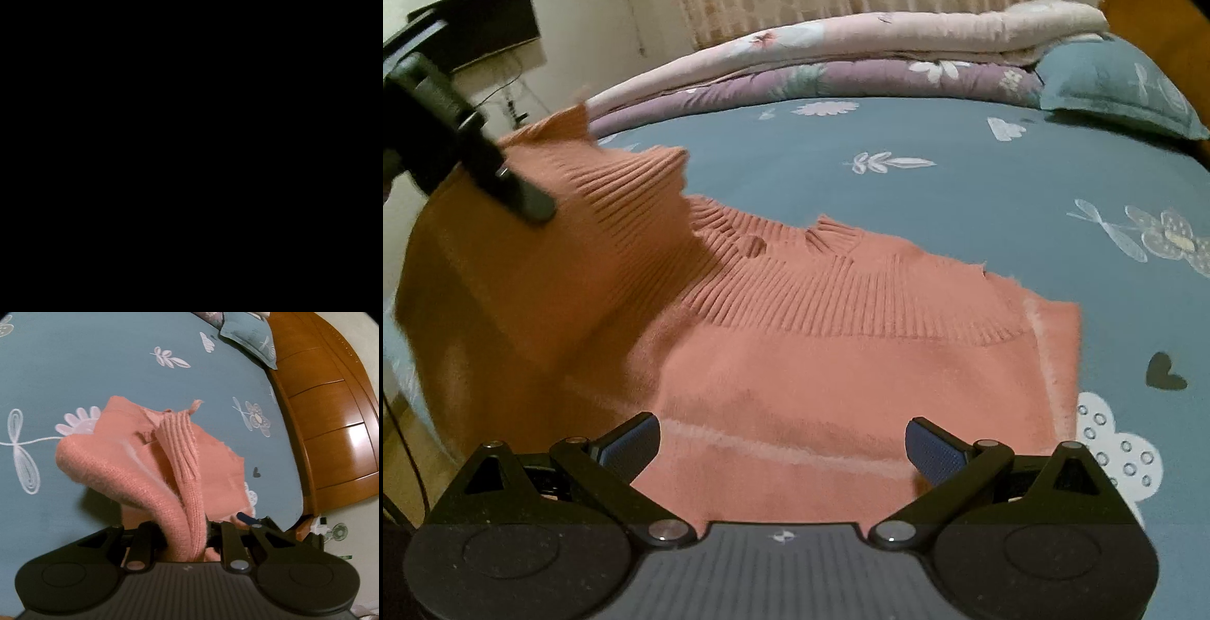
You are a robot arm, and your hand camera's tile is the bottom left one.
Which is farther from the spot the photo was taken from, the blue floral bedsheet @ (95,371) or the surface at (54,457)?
blue floral bedsheet @ (95,371)

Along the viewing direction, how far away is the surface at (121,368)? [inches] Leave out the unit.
11.5

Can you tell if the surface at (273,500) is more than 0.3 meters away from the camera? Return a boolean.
true

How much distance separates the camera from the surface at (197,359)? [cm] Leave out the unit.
45.6

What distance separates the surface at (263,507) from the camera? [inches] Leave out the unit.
19.1

